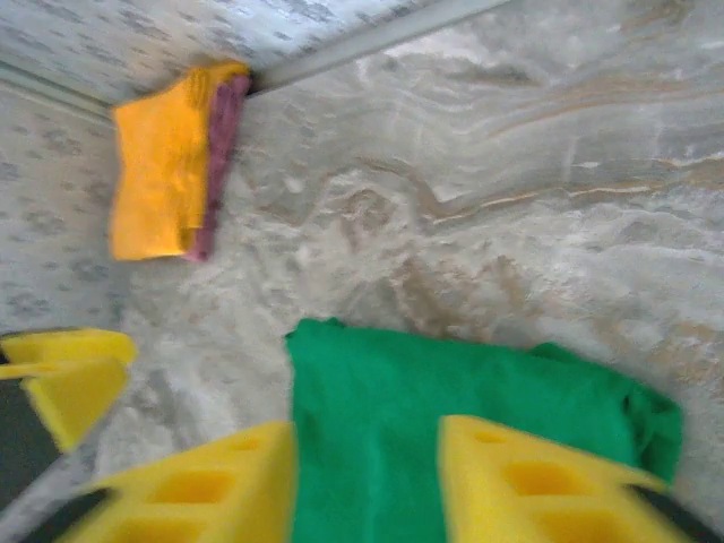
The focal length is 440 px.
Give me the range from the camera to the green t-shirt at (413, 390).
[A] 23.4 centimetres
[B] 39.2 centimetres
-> A
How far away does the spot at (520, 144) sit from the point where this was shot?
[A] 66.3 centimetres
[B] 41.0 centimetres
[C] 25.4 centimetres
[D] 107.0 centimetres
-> C
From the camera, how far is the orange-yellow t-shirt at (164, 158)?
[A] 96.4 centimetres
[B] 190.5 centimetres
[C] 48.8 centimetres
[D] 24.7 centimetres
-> C
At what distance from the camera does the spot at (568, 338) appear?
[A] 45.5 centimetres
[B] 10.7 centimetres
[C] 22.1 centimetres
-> C
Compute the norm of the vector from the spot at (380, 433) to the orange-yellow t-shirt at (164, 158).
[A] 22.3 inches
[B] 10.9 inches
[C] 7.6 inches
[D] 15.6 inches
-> D
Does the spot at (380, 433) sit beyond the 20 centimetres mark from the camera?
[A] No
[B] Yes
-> B
